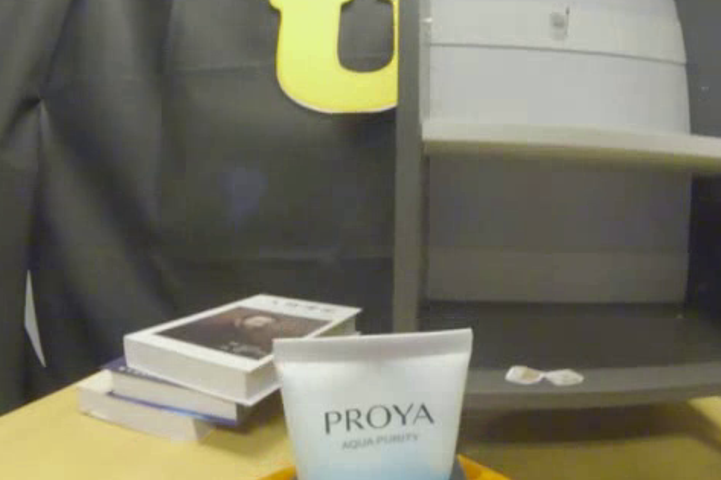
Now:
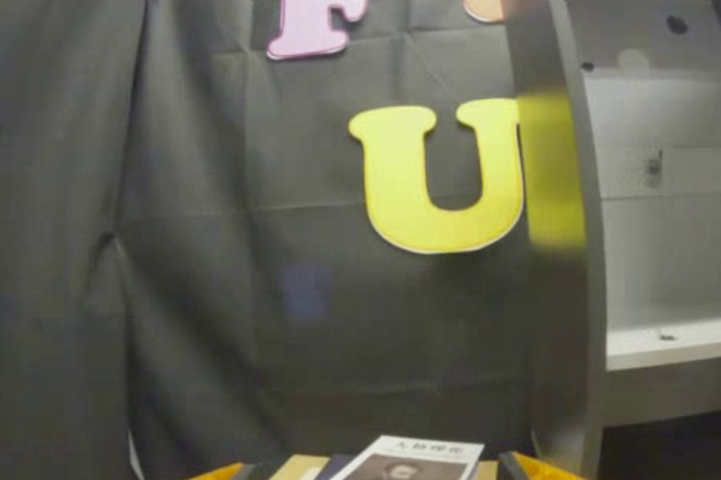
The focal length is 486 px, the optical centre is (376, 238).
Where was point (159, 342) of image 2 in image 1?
[68, 208]
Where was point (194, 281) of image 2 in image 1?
[106, 146]
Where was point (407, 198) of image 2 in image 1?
[317, 61]
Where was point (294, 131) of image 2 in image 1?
[220, 5]
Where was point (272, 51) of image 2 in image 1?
out of view
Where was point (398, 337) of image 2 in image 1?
[293, 202]
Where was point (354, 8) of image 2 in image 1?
out of view
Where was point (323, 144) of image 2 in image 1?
[245, 14]
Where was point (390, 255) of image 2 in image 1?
[295, 113]
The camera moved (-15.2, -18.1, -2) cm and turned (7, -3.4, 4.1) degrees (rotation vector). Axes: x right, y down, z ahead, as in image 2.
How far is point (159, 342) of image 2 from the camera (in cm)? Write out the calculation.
Same point in image 1: (68, 208)
Lens distortion: too large to triangulate
Depth by eye ≈ 102.7 cm
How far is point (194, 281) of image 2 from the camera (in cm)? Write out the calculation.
Same point in image 1: (106, 146)
Lens distortion: too large to triangulate
Depth by eye ≈ 102.9 cm
